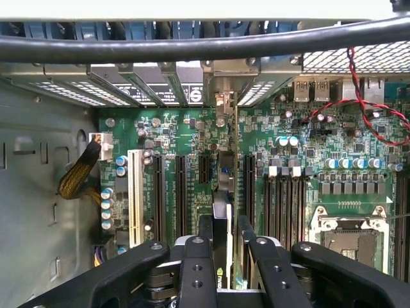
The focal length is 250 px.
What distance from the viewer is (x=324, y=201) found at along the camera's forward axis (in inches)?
9.16

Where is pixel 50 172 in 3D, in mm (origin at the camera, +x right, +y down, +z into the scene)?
(-105, 11, 172)

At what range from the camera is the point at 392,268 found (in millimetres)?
237

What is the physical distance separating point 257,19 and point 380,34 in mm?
39

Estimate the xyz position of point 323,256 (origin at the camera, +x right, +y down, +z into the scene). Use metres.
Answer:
(0.046, 0.039, 0.097)

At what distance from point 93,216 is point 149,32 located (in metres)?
0.183

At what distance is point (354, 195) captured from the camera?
0.233 m

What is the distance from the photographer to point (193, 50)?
81 millimetres

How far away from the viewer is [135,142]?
0.231 metres

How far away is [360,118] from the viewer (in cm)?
23.1

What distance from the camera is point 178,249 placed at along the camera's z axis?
11.1 centimetres

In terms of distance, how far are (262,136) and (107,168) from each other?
145 mm

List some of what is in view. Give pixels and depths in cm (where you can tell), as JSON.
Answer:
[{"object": "motherboard", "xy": [166, 131], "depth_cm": 23.0}, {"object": "gpu", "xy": [224, 182]}, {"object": "processor socket", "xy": [350, 240], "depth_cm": 23.3}]

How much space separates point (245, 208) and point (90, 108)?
0.165 m

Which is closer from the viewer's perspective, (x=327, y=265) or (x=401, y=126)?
(x=327, y=265)

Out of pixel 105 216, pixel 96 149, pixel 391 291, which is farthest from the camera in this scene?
pixel 105 216

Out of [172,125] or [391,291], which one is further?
[172,125]

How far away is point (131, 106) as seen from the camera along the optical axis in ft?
0.741
